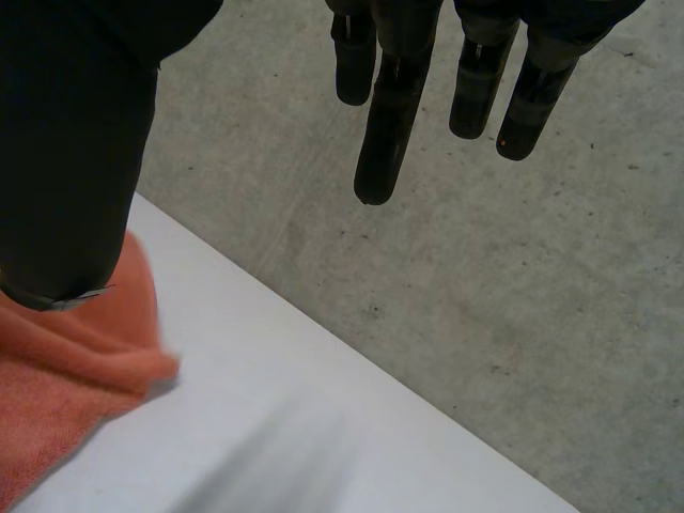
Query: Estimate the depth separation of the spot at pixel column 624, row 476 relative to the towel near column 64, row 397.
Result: 10.7 in
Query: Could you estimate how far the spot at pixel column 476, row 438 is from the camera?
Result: 25.4 in
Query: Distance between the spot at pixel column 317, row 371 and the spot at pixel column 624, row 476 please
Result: 18.2 in
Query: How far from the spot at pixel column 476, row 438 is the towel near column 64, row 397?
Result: 22.1 in
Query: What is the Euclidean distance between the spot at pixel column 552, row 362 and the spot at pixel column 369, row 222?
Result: 13.4 in
